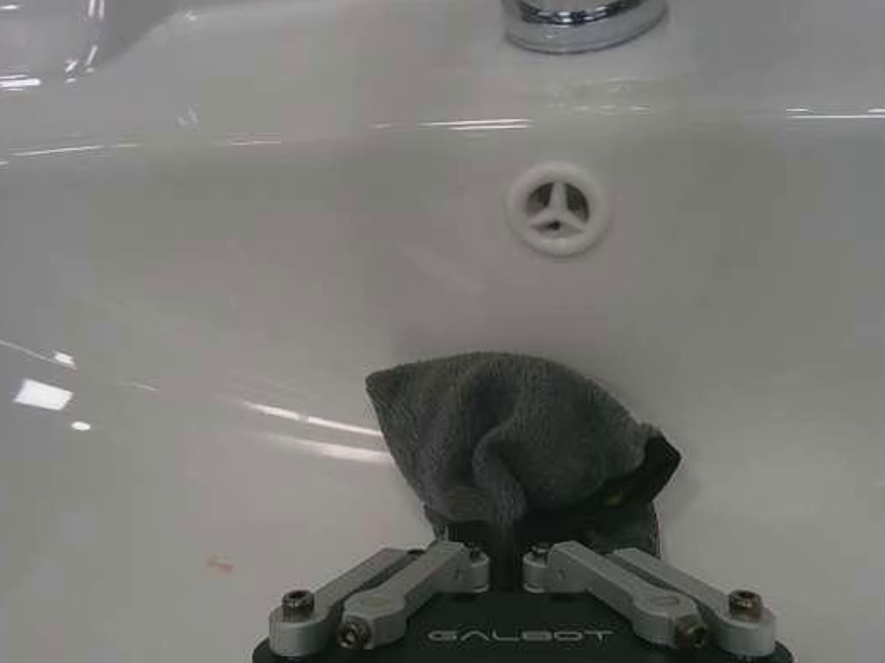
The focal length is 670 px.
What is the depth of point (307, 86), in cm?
21.7
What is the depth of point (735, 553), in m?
0.213
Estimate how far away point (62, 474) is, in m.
0.272
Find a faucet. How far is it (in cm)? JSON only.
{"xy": [582, 4], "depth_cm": 19.0}
